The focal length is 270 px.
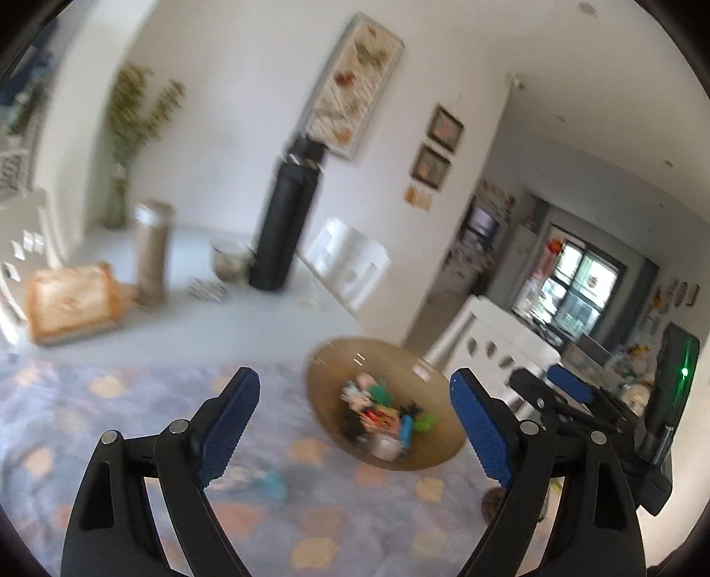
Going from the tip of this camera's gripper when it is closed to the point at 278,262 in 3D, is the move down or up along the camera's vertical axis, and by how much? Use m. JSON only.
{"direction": "up", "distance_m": 0.115}

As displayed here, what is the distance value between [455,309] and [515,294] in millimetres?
1979

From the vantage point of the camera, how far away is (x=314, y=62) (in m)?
0.741

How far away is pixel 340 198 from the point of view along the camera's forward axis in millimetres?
1163

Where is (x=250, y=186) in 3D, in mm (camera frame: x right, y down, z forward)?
(-381, -416, 924)

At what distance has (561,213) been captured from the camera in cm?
415.4

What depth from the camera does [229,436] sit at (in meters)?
0.079

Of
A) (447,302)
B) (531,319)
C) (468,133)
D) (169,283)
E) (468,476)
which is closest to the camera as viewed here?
(468,476)

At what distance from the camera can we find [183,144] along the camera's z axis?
27.13 inches

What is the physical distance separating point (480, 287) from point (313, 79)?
5.090m

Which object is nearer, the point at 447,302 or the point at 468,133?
the point at 468,133

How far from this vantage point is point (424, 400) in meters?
0.448

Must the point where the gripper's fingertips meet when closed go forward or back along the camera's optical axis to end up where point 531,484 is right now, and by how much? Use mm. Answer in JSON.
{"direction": "back", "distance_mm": 85}

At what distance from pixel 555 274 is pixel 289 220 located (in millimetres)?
5743

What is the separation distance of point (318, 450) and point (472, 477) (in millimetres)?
258

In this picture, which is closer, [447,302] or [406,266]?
[406,266]

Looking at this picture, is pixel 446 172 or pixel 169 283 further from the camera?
pixel 446 172

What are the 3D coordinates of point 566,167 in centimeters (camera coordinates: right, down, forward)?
(297.6, -177.4, 257.4)

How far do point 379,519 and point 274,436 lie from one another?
0.573 feet

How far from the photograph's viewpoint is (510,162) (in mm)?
3613

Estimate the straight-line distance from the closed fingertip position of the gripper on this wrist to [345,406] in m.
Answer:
0.302

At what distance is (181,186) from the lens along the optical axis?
772mm

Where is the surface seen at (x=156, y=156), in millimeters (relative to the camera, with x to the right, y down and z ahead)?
(-657, -469, 653)

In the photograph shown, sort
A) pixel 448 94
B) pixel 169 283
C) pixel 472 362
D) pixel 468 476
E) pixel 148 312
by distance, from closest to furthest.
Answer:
pixel 468 476 → pixel 148 312 → pixel 169 283 → pixel 472 362 → pixel 448 94

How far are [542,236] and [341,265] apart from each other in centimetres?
536.4

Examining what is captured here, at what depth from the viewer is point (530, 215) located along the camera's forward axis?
180.60 inches

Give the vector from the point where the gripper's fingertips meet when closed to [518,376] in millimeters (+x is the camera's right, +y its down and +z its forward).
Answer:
(132, 28, 49)
